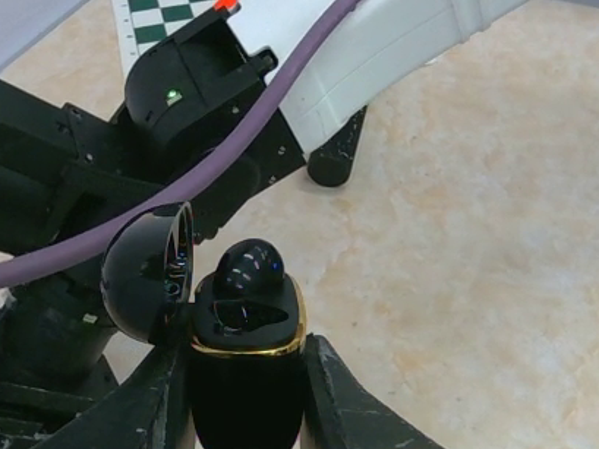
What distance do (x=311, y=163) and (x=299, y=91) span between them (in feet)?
0.947

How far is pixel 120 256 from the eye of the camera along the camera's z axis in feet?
0.400

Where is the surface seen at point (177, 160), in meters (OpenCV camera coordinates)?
(-0.052, -0.027, 0.269)

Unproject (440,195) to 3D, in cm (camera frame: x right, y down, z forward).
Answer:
(12.2, -2.5, 57.4)

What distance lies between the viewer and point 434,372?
1.484 ft

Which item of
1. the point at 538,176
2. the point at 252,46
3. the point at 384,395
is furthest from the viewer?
the point at 538,176

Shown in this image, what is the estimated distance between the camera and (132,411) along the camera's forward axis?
0.302 feet

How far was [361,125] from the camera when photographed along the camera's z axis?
1.975ft

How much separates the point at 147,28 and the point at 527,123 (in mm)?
443

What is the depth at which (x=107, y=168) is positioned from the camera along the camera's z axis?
0.873ft

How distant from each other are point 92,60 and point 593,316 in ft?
1.865

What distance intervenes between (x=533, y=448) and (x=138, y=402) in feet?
1.260

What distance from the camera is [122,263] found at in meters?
0.121

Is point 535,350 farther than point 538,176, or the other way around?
point 538,176

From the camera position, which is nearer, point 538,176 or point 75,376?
point 75,376

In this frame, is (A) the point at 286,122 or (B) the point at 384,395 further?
(B) the point at 384,395

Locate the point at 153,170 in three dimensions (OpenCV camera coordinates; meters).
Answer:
(-0.064, -0.023, 0.271)

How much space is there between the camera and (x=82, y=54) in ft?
2.374

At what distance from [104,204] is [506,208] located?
39.2 cm

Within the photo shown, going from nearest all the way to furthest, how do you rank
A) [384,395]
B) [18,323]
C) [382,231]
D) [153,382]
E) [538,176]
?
[153,382]
[18,323]
[384,395]
[382,231]
[538,176]

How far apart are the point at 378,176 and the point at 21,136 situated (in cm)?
38.8

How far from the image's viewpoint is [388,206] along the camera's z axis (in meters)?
0.563

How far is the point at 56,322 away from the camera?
0.298 m
